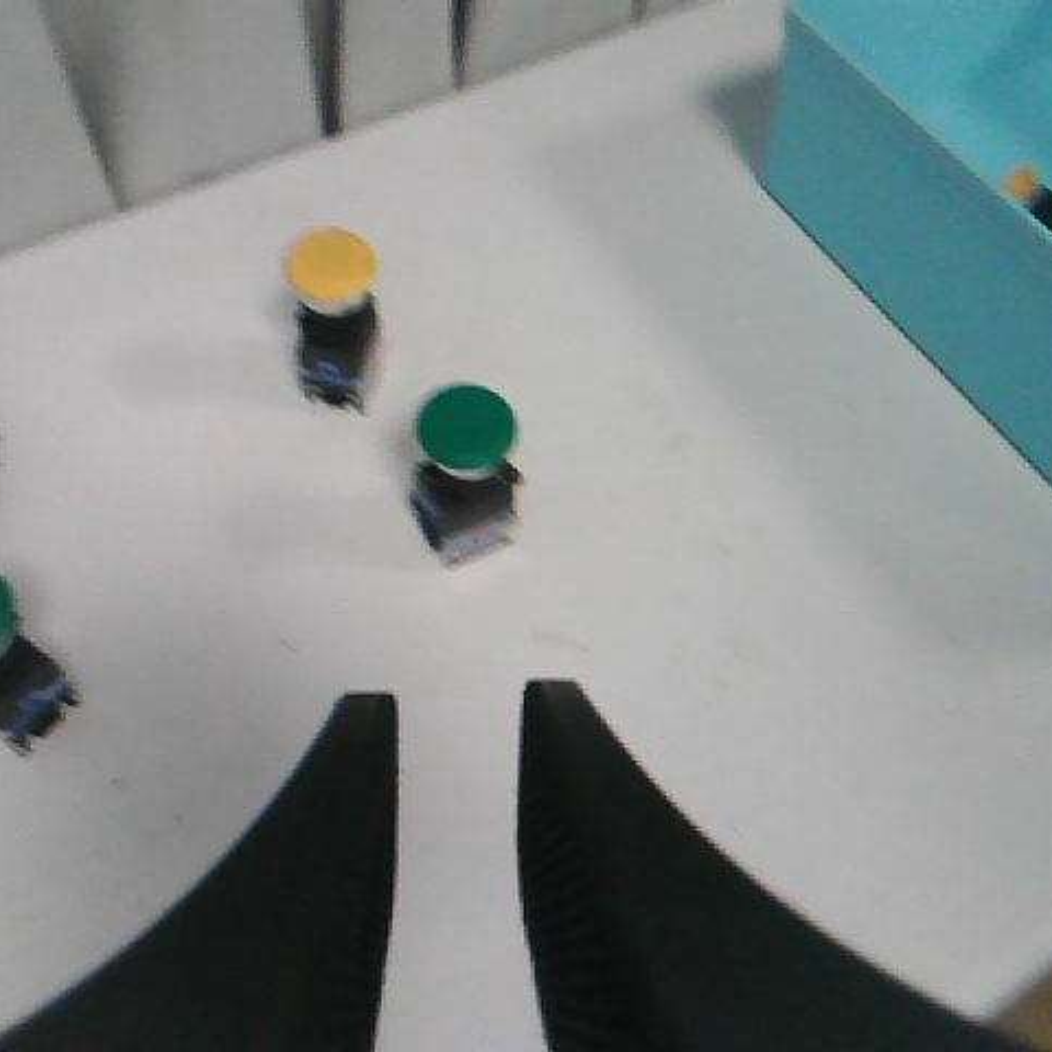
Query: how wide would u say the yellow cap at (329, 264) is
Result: 3.7 centimetres.
